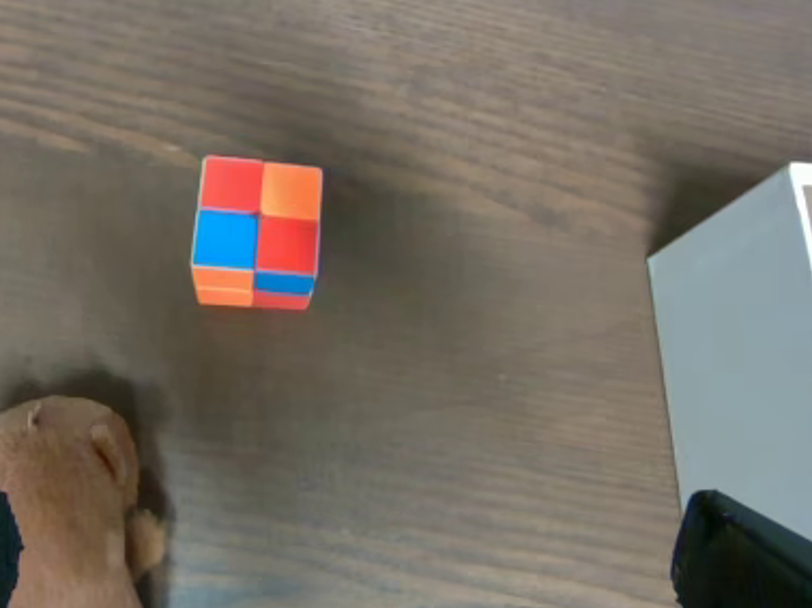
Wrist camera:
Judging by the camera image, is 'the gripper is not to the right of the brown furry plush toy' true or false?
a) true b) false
b)
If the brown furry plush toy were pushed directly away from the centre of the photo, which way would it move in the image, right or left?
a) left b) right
a)
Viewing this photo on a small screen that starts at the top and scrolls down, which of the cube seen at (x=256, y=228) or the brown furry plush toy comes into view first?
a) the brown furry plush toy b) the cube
b)
